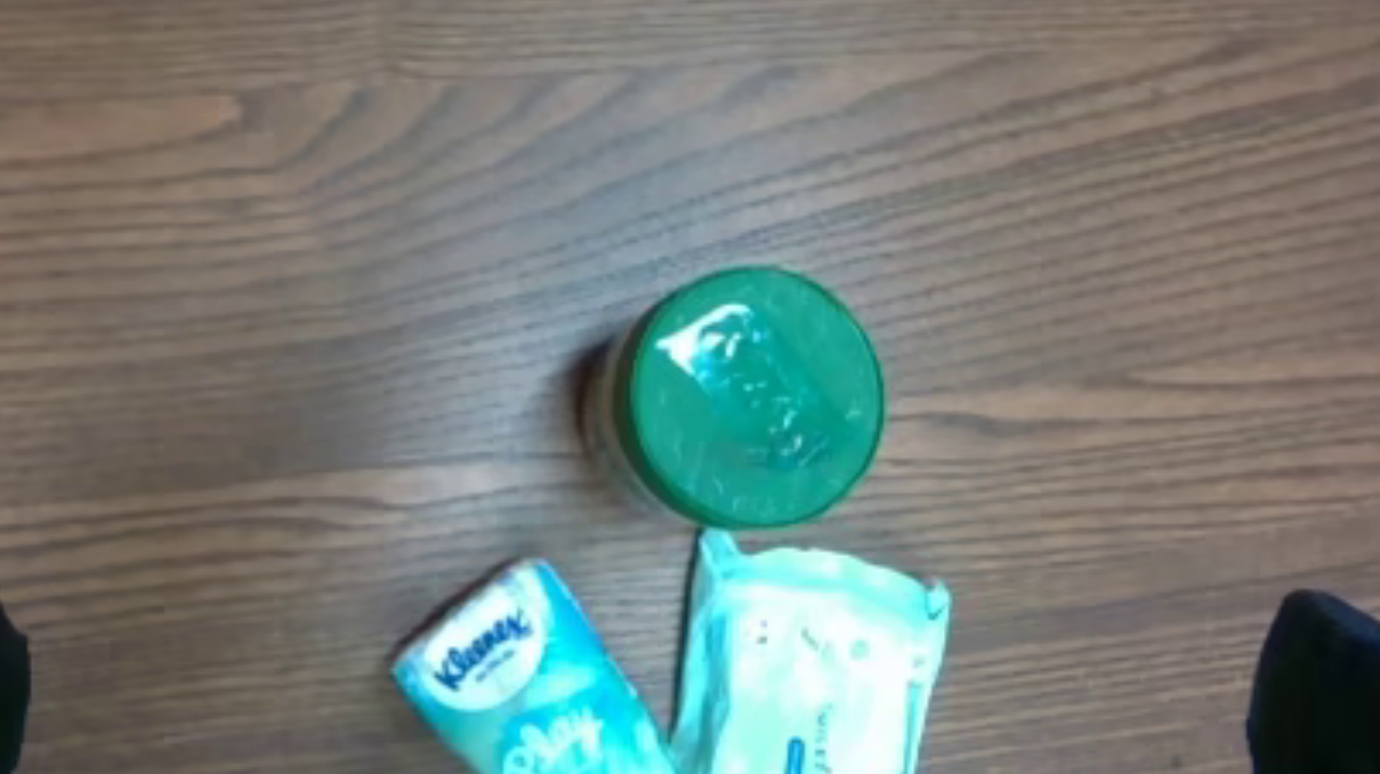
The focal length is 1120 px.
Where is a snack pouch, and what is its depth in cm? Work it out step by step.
Pixel: (813, 625)
Endpoints: (683, 704), (920, 738)
Apparent size = √((920 − 683)² + (738 − 704)²) = 239 px
Real size ≈ 6.9 cm
Depth = focal length × real size ÷ apparent size = 1120 × 6.9 ÷ 239 = 32.3 cm
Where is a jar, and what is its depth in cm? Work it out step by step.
Pixel: (734, 388)
Endpoints: (649, 499), (843, 305)
Apparent size = √((843 − 649)² + (499 − 305)²) = 274 px
Real size ≈ 6.8 cm
Depth = focal length × real size ÷ apparent size = 1120 × 6.8 ÷ 274 = 27.8 cm
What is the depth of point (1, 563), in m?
0.318
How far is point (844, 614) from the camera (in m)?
0.327
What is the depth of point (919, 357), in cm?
37.1
